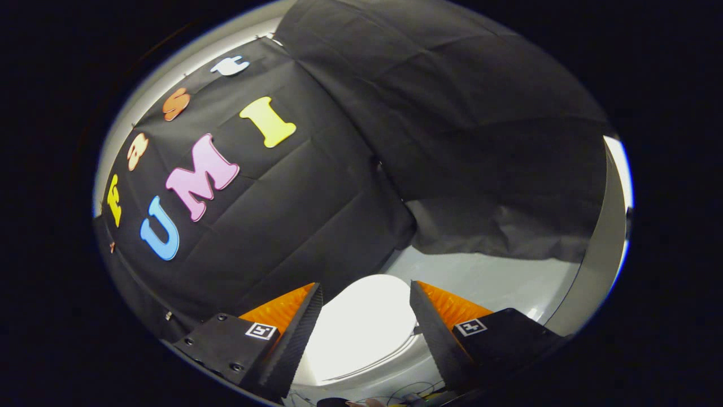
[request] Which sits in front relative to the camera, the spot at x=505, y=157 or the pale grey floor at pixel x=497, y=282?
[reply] the spot at x=505, y=157
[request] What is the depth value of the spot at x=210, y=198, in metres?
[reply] 0.572 m
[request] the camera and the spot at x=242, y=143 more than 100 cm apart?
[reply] no
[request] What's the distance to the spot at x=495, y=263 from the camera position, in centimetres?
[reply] 64.4 cm
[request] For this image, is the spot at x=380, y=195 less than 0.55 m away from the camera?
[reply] no
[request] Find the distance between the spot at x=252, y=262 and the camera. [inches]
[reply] 26.6 in
